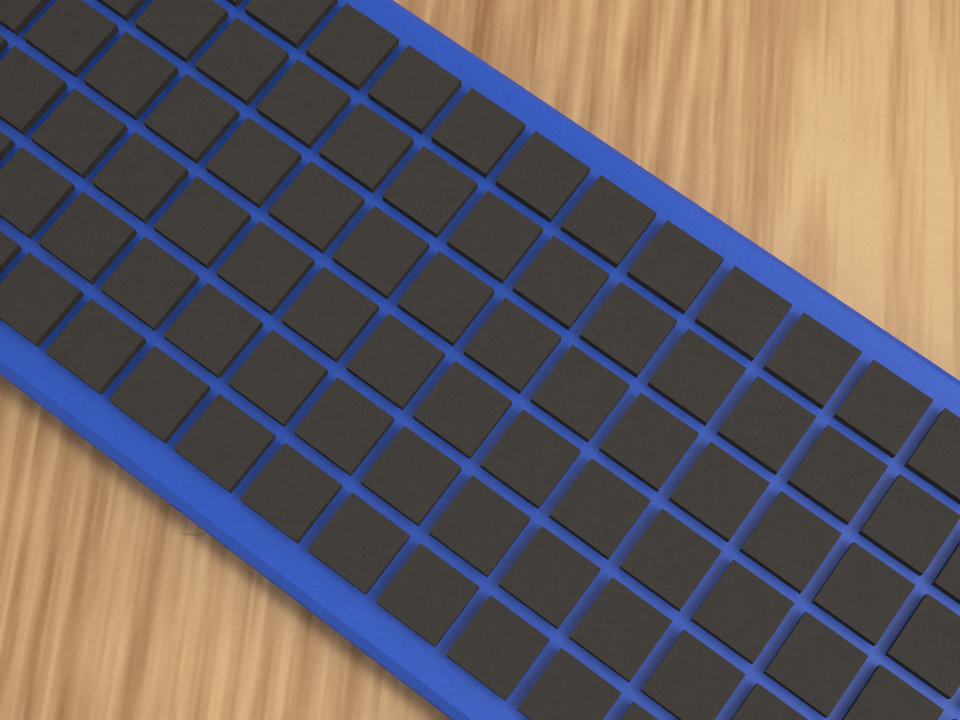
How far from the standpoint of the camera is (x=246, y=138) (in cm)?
37.5

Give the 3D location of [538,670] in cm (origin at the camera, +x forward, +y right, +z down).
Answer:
(34.2, 1.3, 6.7)

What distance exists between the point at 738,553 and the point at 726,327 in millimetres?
52

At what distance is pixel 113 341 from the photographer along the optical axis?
14.19 inches

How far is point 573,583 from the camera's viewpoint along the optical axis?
1.131 ft

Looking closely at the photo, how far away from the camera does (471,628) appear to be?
34.2 cm

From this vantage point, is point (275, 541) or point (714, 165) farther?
point (714, 165)

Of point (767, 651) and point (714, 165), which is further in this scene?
point (714, 165)

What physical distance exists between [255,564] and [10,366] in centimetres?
7.3

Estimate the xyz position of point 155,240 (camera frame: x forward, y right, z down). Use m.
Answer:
(0.371, -0.076, -0.028)

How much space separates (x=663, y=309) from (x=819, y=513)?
58 mm

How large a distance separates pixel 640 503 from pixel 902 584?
5.9 centimetres

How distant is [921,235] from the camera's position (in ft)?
1.270

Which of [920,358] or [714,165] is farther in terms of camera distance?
[714,165]

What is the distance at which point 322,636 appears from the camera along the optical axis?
0.358m

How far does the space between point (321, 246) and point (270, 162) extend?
25 millimetres

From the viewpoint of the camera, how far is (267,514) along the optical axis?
349 mm

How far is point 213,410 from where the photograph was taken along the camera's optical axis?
0.356 m

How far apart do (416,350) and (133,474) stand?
70mm

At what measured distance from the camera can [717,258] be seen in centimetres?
36.7

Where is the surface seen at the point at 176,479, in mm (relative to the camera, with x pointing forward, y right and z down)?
(354, -68, 27)
